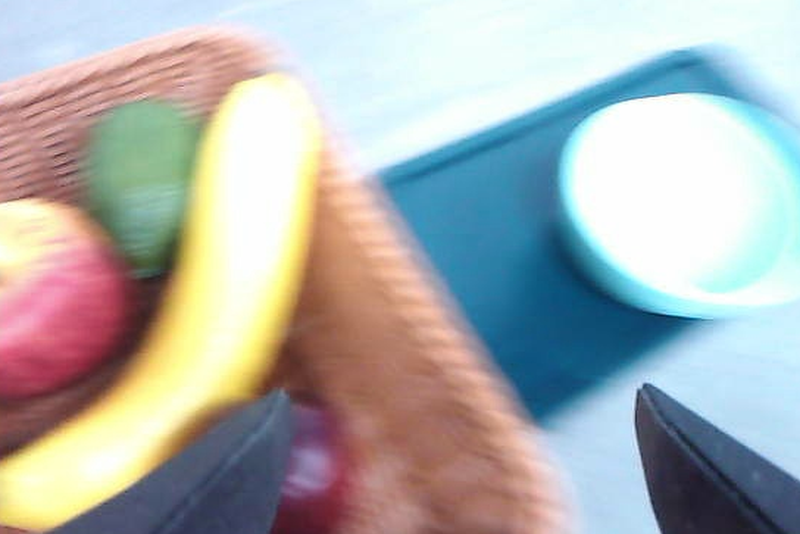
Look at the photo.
Would tapping the red apple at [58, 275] from the right move it closer to the middle of the image?
no
Imagine wiping the image blank with a sideways stroke beginning at the left border. Does the red apple vanish ahead of the centre point?
yes
